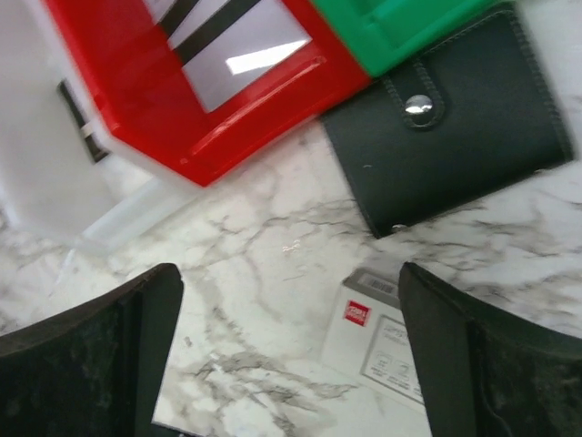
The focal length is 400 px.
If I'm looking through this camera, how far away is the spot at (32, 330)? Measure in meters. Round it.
0.09 m from the camera.
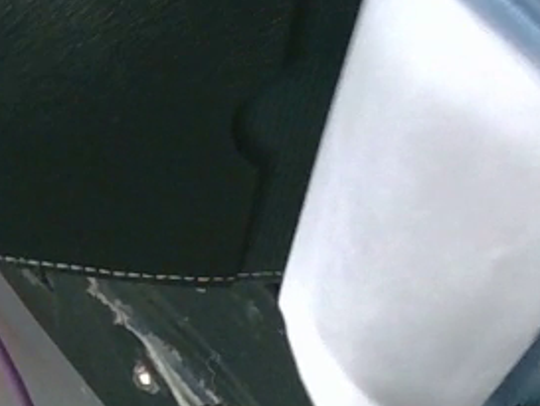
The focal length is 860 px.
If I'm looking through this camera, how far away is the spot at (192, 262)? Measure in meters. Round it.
0.19 m from the camera.
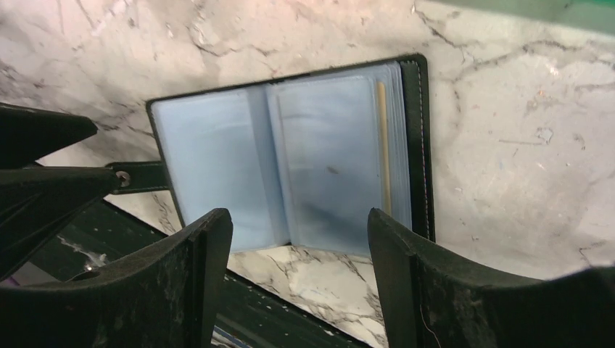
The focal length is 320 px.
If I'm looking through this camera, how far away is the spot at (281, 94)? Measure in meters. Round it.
0.16 m from the camera.
